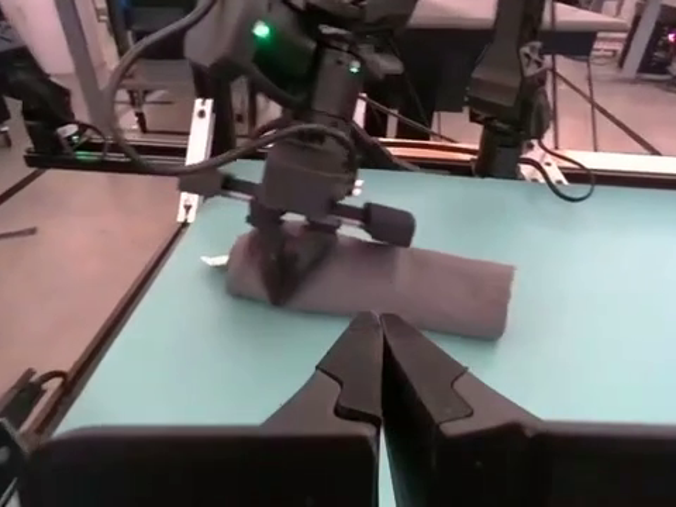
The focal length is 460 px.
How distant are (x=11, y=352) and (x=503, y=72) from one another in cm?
150.2

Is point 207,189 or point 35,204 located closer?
point 207,189

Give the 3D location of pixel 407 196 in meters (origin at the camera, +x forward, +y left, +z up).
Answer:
(0.586, -0.088, 0.072)

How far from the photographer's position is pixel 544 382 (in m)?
0.364

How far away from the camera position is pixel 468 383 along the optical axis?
7.0 centimetres

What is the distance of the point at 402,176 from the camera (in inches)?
24.56

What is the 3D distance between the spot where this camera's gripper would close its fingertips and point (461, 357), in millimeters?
292

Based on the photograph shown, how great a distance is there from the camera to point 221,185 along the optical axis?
369 mm

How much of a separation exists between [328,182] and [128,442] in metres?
0.297

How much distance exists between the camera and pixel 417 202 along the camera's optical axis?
57.5cm

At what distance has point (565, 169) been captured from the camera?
63.1cm

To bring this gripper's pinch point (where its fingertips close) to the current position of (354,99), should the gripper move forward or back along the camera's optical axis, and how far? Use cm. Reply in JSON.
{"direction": "forward", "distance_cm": 22.5}

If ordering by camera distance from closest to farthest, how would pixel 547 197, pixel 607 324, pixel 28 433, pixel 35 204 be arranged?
pixel 28 433
pixel 607 324
pixel 547 197
pixel 35 204

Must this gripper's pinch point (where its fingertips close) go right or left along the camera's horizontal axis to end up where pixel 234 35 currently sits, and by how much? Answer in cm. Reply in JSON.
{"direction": "left", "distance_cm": 7.5}

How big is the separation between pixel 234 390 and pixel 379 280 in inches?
5.69

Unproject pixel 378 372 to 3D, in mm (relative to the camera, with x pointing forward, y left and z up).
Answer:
(75, -6, -19)

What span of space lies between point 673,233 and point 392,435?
0.606 m

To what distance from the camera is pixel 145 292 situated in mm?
426

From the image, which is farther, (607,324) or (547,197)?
(547,197)

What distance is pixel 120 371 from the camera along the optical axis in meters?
0.349

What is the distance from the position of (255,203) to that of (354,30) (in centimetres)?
14.6

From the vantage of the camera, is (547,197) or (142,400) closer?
(142,400)

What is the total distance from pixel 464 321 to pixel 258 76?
0.247m

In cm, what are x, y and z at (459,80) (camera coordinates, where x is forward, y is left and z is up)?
(83.5, -22.1, 31.3)

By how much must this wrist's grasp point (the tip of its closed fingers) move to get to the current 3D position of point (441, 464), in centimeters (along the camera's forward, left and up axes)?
(-5.0, -0.5, -0.8)

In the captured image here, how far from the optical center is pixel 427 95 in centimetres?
85.9

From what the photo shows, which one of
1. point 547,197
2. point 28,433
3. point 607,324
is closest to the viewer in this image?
point 28,433
